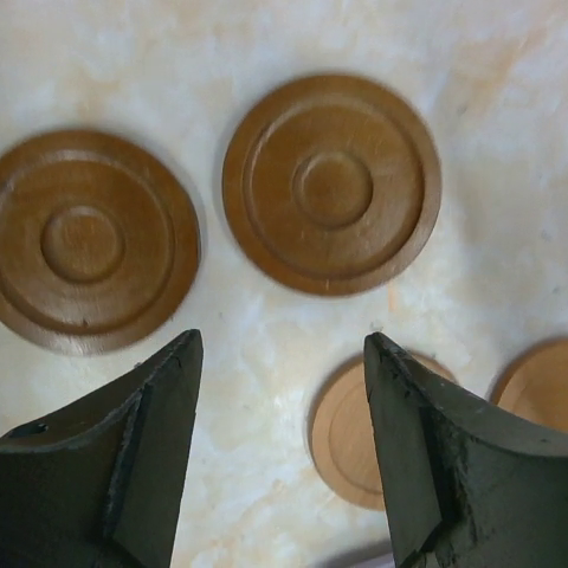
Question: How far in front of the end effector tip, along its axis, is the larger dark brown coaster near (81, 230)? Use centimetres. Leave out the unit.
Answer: 8.3

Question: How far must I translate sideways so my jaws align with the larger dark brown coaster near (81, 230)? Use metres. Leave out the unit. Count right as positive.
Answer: -0.099

